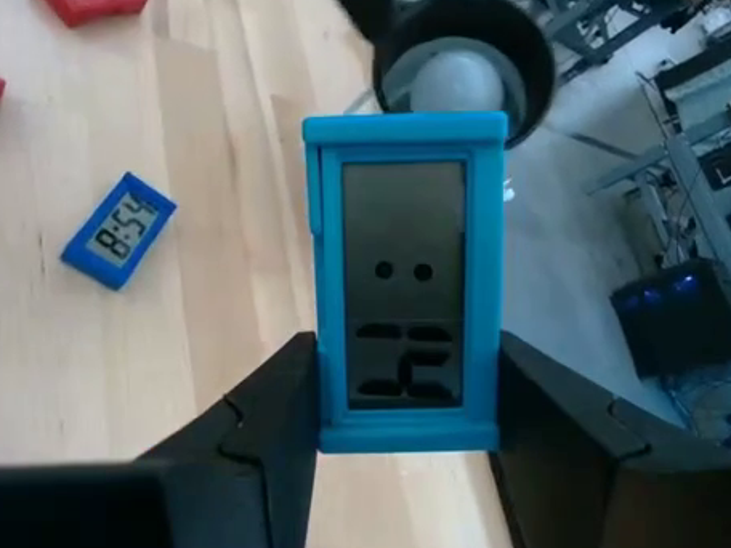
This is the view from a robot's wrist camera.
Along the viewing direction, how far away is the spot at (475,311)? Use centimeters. About 9.2 centimeters.
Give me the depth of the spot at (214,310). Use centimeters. About 32.3 centimeters.
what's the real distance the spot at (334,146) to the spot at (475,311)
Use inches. About 1.5 inches.
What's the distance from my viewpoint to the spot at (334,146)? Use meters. About 0.090 meters.
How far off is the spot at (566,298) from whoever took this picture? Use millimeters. About 2480 millimeters.
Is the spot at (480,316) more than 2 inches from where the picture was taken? Yes.
